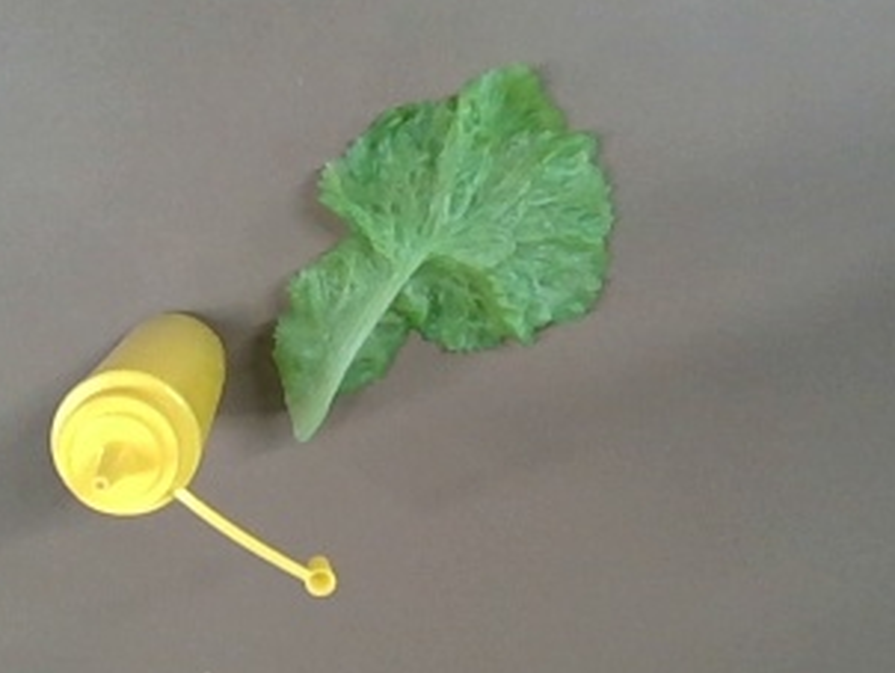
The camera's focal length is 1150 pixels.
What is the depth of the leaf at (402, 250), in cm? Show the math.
Real size ≈ 14.0 cm
Opposite edges: (289, 302), (597, 164)
Size in pixels = √((597 - 289)² + (302 - 164)²) = 338 px
Depth = focal length · real size / size in pixels = 1150 · 14.0 / 338 = 47.6 cm
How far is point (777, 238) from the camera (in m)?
0.491
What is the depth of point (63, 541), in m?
0.516
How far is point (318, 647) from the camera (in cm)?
52.6
